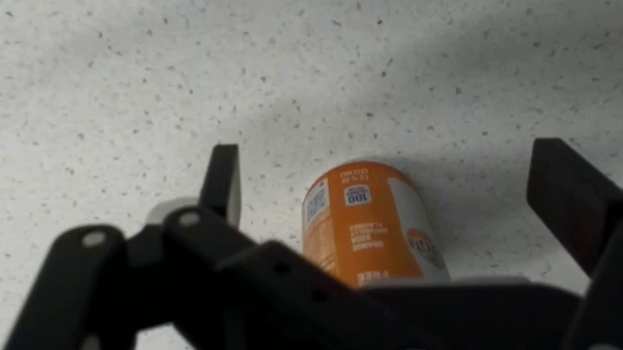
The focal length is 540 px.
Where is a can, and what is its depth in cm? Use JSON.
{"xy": [368, 242], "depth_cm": 19.6}
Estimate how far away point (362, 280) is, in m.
0.18
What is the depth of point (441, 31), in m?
0.22
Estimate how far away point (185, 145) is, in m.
0.25
